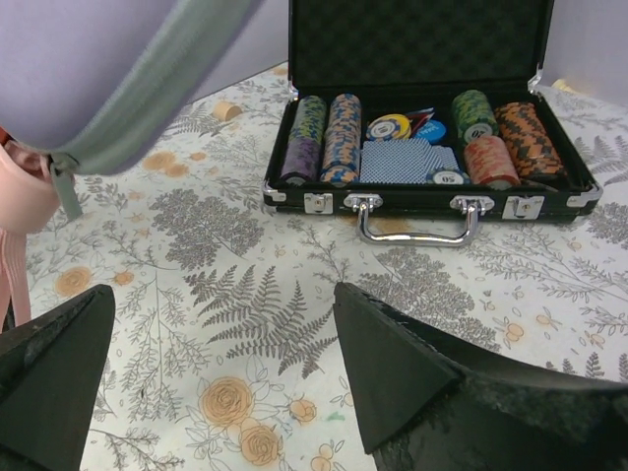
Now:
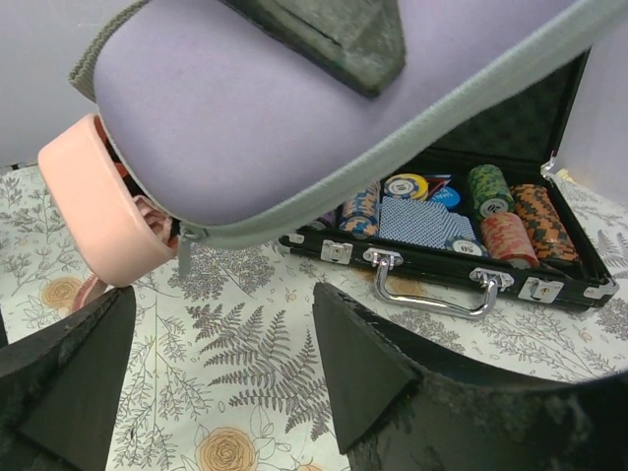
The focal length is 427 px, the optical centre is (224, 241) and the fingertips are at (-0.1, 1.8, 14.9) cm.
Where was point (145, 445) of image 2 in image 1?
[154, 401]
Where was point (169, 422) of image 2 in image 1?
[174, 379]
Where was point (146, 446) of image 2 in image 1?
[155, 402]
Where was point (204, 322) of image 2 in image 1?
[200, 288]
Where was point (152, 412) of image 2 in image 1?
[158, 373]
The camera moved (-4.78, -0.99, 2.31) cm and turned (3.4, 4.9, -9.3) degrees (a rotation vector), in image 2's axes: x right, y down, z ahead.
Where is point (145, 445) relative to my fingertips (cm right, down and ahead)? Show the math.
Same point in image 1: (154, 401)
Lens distortion: small
Without the rotation = (154, 401) rotated by (-3.4, -4.9, 9.3) degrees = (85, 417)
Parallax in x = 85 - 145 = -60 px
Pixels from centre = 85 - 224 = -139 px
Depth = (focal length * move right - pixels from centre * move ahead) / parallax = (427 * (-4.78) - (-139) * 2.31) / (-60) = (-2041.06 - (-321.09)) / (-60) = -1719.97 / (-60) = 28.7 cm
Right of the camera = (x - centre x) * depth / focal length = (145 - 224) * 28.7 / 427 = -5.3 cm
Down from the camera = (y - centre y) * depth / focal length = (445 - 241) * 28.7 / 427 = 13.7 cm
Offset = (right, down, depth) - fingertips = (-5.3, 13.7, 28.7) - (-0.1, 1.8, 14.9) = (-5.2, 11.9, 13.8) cm
Between the fingers? no
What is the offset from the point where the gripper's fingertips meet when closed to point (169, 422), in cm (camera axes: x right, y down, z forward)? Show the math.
Same point in image 1: (174, 379)
Lens distortion: small
Without the rotation = (174, 379) rotated by (-3.4, -4.9, 9.3) degrees = (110, 397)
Parallax in x = 110 - 169 = -59 px
Pixels from centre = 110 - 224 = -114 px
Depth = (focal length * move right - pixels from centre * move ahead) / parallax = (427 * (-4.78) - (-114) * 2.31) / (-59) = (-2041.06 - (-263.34)) / (-59) = -1777.72 / (-59) = 30.1 cm
Right of the camera = (x - centre x) * depth / focal length = (169 - 224) * 30.1 / 427 = -3.9 cm
Down from the camera = (y - centre y) * depth / focal length = (422 - 241) * 30.1 / 427 = 12.8 cm
Offset = (right, down, depth) - fingertips = (-3.9, 12.8, 30.1) - (-0.1, 1.8, 14.9) = (-3.8, 11.0, 15.2) cm
Between the fingers? no
